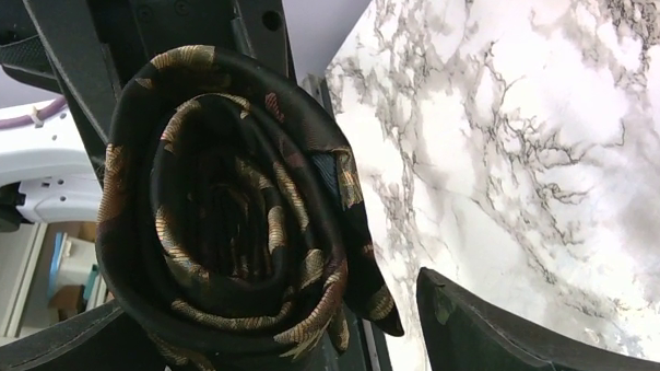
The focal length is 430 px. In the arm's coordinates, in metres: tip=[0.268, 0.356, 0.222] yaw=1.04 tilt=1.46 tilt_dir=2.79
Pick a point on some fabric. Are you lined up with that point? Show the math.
Fabric: pixel (235, 243)
Where the gripper would land if lowered vertically: (601, 342)
Error right in the picture ≈ 0.022 m (as if seen from straight overhead; perspective puts the point's pixel left of the landing spot)
Error up in the picture ≈ -0.003 m
Picture right, in the arm's axes = (cos(yaw), sin(yaw)) = (cos(1.04), sin(1.04)) = (0.506, 0.862)
Picture up, in the arm's axes = (-sin(yaw), cos(yaw)) = (-0.862, 0.506)
Move = error right × picture right + error up × picture up = 0.022 × (0.506, 0.862) + (-0.003) × (-0.862, 0.506) = (0.014, 0.017) m
Goal = tip + move = (0.268, 0.356) + (0.014, 0.017) = (0.282, 0.373) m
Distance to move = √(0.014² + 0.017²) = 0.022 m
Lined up (within 0.02 m)? 0.022 ≥ 0.02, so no
